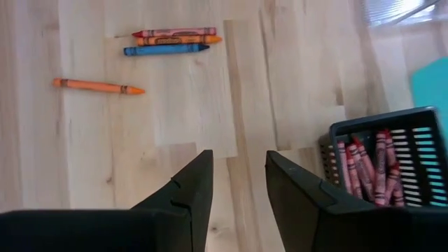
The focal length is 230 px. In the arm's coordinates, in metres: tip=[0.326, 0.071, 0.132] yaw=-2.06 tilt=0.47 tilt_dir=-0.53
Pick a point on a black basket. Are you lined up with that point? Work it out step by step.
Black basket: pixel (411, 123)
Where the gripper would land: (229, 155)
Error right in the picture ≈ 0.189 m
Error up in the picture ≈ 0.033 m
Picture right, in the arm's axes = (cos(yaw), sin(yaw)) = (cos(-2.06), sin(-2.06)) = (-0.470, -0.883)
Picture up, in the arm's axes = (-sin(yaw), cos(yaw)) = (0.883, -0.470)
Move = error right * picture right + error up * picture up = 0.189 * (-0.470, -0.883) + 0.033 * (0.883, -0.470) = (-0.060, -0.182) m
Target = tip + move = (0.326, 0.071) + (-0.060, -0.182) = (0.266, -0.111) m
Length of the move = sqrt((-0.060)^2 + (-0.182)^2) = 0.192 m
Lined up (within 0.02 m)? 0.192 >= 0.02, so no
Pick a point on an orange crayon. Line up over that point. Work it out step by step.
Orange crayon: pixel (100, 87)
Where the gripper would land: (229, 155)
Error right in the picture ≈ -0.135 m
Error up in the picture ≈ 0.071 m
Picture right, in the arm's axes = (cos(yaw), sin(yaw)) = (cos(-2.06), sin(-2.06)) = (-0.470, -0.883)
Picture up, in the arm's axes = (-sin(yaw), cos(yaw)) = (0.883, -0.470)
Move = error right * picture right + error up * picture up = -0.135 * (-0.470, -0.883) + 0.071 * (0.883, -0.470) = (0.126, 0.086) m
Target = tip + move = (0.326, 0.071) + (0.126, 0.086) = (0.452, 0.157) m
Length of the move = sqrt(0.126^2 + 0.086^2) = 0.153 m
Already lined up (within 0.02 m)? 0.153 >= 0.02, so no
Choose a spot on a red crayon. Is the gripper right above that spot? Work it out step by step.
Red crayon: pixel (351, 162)
Where the gripper would land: (229, 155)
Error right in the picture ≈ 0.134 m
Error up in the picture ≈ -0.008 m
Picture right, in the arm's axes = (cos(yaw), sin(yaw)) = (cos(-2.06), sin(-2.06)) = (-0.470, -0.883)
Picture up, in the arm's axes = (-sin(yaw), cos(yaw)) = (0.883, -0.470)
Move = error right * picture right + error up * picture up = 0.134 * (-0.470, -0.883) + (-0.008) * (0.883, -0.470) = (-0.070, -0.115) m
Target = tip + move = (0.326, 0.071) + (-0.070, -0.115) = (0.256, -0.044) m
Length of the move = sqrt((-0.070)^2 + (-0.115)^2) = 0.135 m
Lined up (within 0.02 m)? 0.135 >= 0.02, so no
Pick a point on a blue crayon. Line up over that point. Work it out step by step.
Blue crayon: pixel (152, 50)
Where the gripper would land: (229, 155)
Error right in the picture ≈ -0.082 m
Error up in the picture ≈ 0.112 m
Picture right, in the arm's axes = (cos(yaw), sin(yaw)) = (cos(-2.06), sin(-2.06)) = (-0.470, -0.883)
Picture up, in the arm's axes = (-sin(yaw), cos(yaw)) = (0.883, -0.470)
Move = error right * picture right + error up * picture up = -0.082 * (-0.470, -0.883) + 0.112 * (0.883, -0.470) = (0.137, 0.020) m
Target = tip + move = (0.326, 0.071) + (0.137, 0.020) = (0.463, 0.091) m
Length of the move = sqrt(0.137^2 + 0.020^2) = 0.138 m
Already lined up (within 0.02 m)? 0.138 >= 0.02, so no
